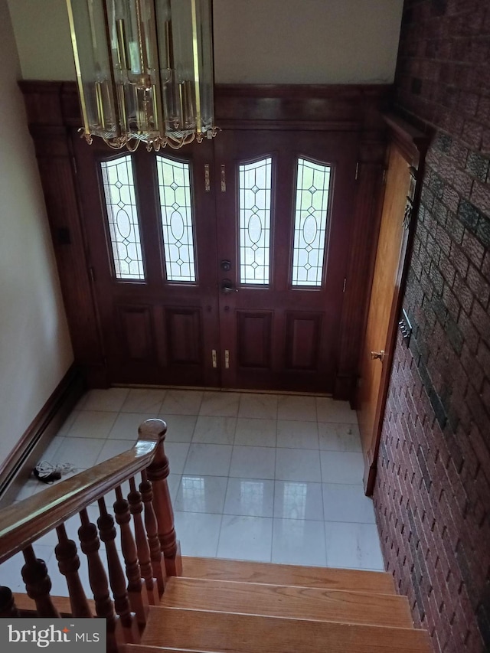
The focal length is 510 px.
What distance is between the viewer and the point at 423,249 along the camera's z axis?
2.18 m

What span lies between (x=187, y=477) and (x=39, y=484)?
36.2 inches

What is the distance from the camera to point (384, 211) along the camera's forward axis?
306 centimetres

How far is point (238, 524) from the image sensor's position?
291 cm

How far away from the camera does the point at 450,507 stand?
171 cm

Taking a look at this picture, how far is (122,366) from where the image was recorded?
13.1ft

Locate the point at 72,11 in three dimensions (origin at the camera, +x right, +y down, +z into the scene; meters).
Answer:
(-0.52, -0.94, 1.52)

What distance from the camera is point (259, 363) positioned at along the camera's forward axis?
3.92m

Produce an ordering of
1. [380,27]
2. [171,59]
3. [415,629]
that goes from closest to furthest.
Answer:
[171,59] < [415,629] < [380,27]

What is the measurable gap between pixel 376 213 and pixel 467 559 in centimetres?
222

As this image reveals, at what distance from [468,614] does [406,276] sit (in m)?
1.42

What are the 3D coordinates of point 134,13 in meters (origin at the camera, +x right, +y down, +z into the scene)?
(-0.31, -0.88, 1.43)

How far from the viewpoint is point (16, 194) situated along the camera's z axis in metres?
3.08

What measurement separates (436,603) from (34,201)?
10.1 feet

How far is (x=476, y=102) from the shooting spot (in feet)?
5.37

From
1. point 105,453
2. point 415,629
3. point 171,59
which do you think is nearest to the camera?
point 171,59

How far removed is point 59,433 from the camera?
11.7ft

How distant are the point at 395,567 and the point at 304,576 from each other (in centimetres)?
44

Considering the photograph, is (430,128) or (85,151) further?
(85,151)

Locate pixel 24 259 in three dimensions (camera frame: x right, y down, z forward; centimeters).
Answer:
(-138, -42, 319)

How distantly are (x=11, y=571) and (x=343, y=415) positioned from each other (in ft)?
7.59

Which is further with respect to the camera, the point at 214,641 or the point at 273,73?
the point at 273,73
